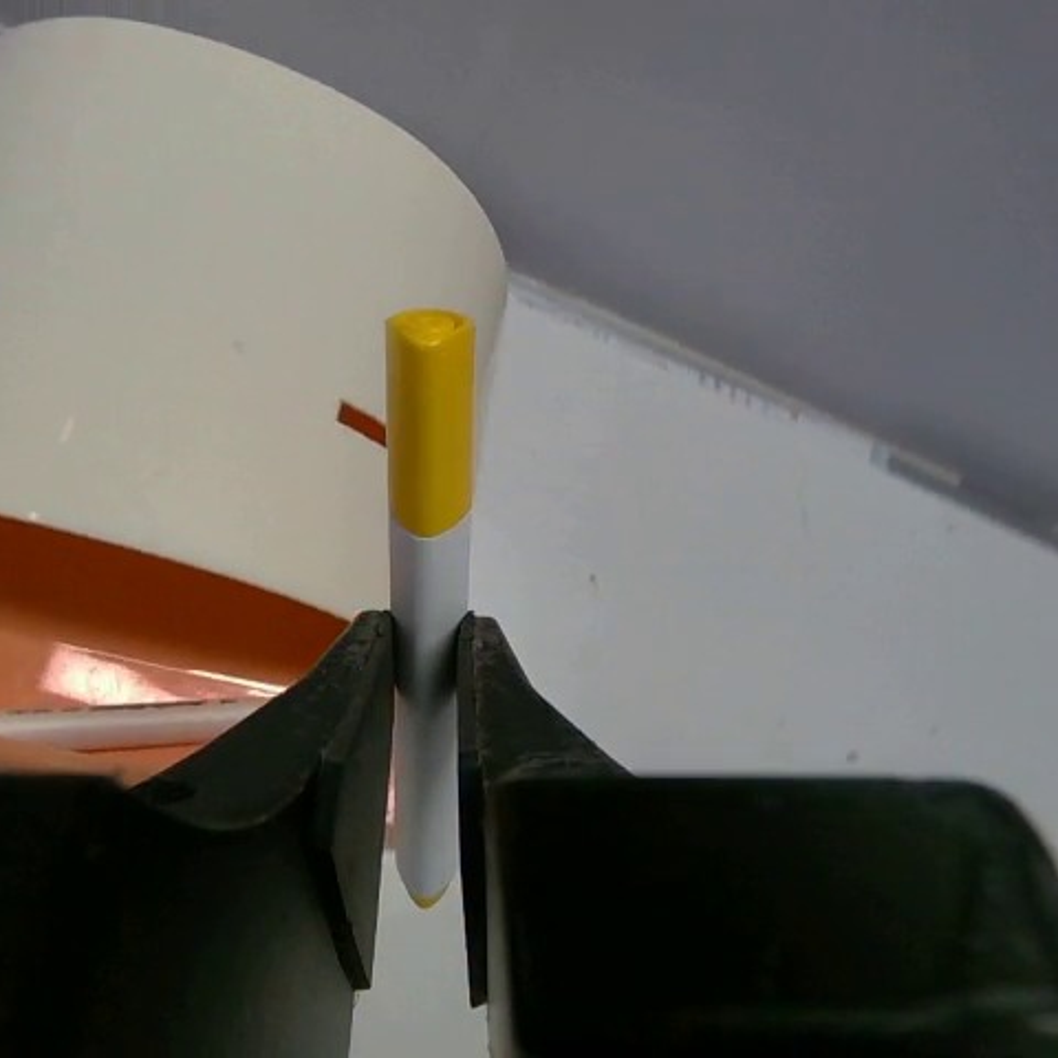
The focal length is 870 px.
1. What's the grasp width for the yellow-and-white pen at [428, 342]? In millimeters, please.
Somewhere near 12 mm.
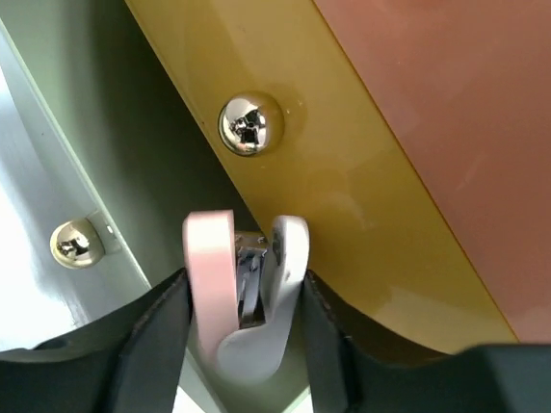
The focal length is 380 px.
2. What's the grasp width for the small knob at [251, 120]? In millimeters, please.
Somewhere near 23 mm.
